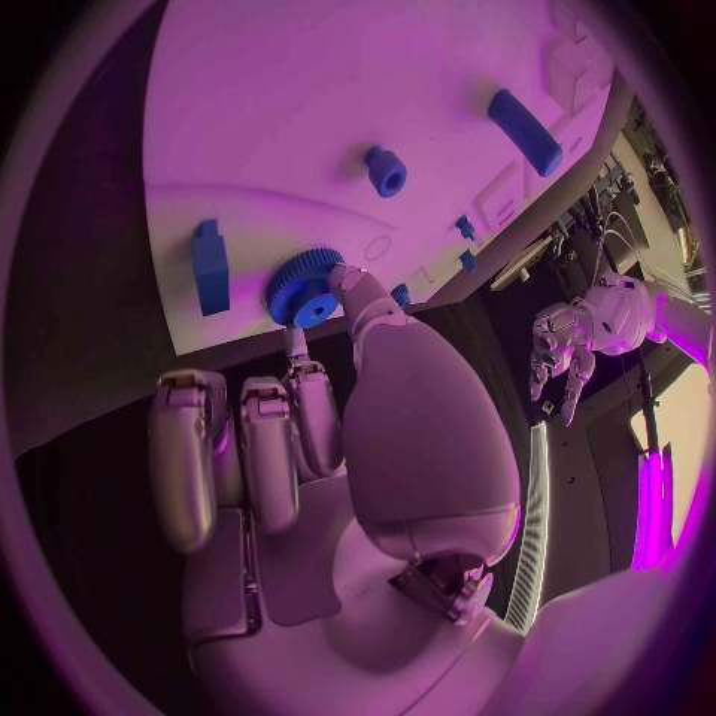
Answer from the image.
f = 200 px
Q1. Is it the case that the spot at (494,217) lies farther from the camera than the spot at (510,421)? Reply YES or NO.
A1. NO

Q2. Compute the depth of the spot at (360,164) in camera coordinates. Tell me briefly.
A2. Looks like 6.8 cm.

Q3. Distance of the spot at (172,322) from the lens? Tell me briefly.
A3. 8.9 cm from the camera.

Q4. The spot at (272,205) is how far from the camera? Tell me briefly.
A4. Close to 7.4 cm.

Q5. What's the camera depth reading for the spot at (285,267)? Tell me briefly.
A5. Roughly 10.8 cm from the viewpoint.

